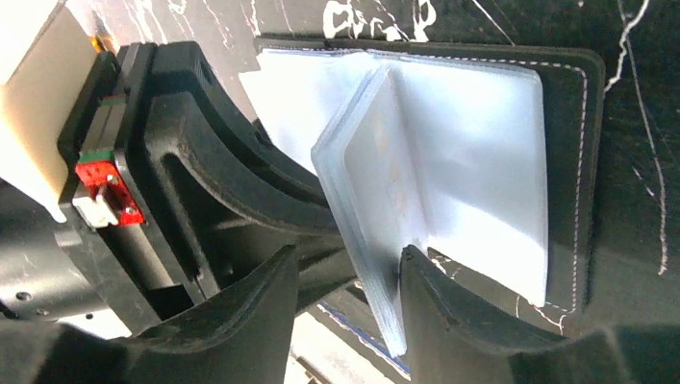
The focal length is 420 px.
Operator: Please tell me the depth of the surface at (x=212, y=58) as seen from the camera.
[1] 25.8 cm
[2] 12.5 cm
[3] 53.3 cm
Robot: [1]
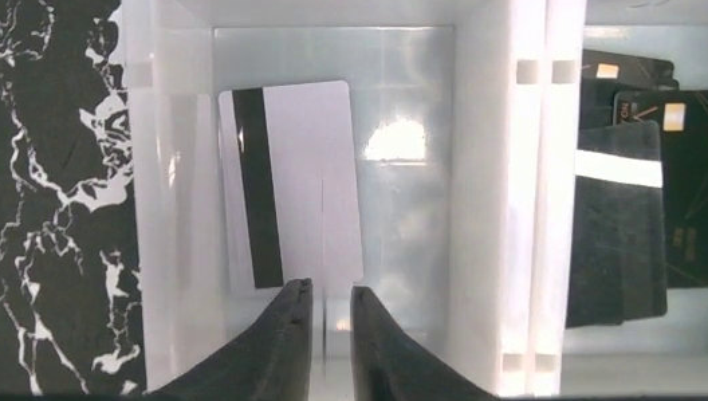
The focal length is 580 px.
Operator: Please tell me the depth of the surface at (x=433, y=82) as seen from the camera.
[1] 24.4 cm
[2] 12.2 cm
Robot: [1]
